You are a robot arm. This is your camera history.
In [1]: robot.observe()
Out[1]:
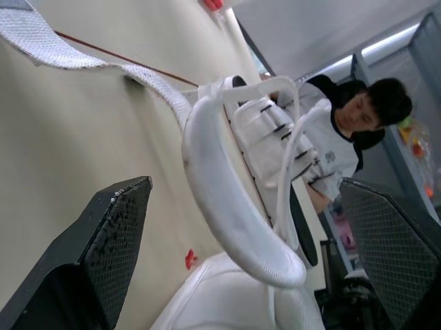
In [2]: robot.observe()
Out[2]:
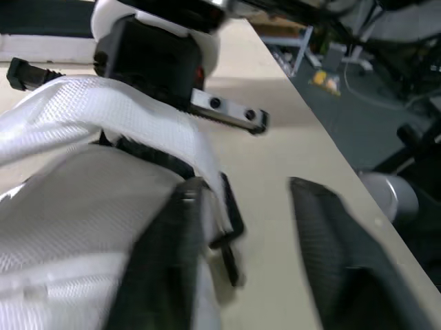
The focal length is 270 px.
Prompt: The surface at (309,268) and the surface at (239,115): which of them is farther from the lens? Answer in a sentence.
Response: Of the surface at (309,268) and the surface at (239,115), the one sitting further away is the surface at (239,115).

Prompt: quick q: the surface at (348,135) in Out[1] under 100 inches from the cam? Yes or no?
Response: Yes

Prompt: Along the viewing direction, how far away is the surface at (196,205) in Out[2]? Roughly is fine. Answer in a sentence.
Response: The surface at (196,205) in Out[2] appears at a camera distance of 3 inches.

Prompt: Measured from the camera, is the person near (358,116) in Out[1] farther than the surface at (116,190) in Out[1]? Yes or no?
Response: Yes

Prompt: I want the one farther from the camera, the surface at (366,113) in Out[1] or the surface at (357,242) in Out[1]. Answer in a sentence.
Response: Looking at the surface at (366,113) in Out[1] and the surface at (357,242) in Out[1], the one further back is the surface at (366,113) in Out[1].

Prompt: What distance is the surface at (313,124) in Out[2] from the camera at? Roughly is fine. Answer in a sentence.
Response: Relative to the camera, the surface at (313,124) in Out[2] sits at a depth of 10 inches.

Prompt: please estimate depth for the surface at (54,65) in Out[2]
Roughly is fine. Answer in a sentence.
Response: The depth of the surface at (54,65) in Out[2] is 9 inches.

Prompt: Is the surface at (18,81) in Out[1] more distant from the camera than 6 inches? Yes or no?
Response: No

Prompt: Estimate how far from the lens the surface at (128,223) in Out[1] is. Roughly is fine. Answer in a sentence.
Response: Measured from the camera, the surface at (128,223) in Out[1] is 3 inches away.

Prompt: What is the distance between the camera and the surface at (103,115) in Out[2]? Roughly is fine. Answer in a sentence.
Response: From where the picture was taken, the surface at (103,115) in Out[2] is about 3 inches away.

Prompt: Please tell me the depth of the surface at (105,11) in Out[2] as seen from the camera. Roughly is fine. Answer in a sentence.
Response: The camera is separated from the surface at (105,11) in Out[2] by 5 inches.

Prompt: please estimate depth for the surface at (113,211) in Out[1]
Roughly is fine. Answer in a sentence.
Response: The estimated depth of the surface at (113,211) in Out[1] from the camera is 3 inches.

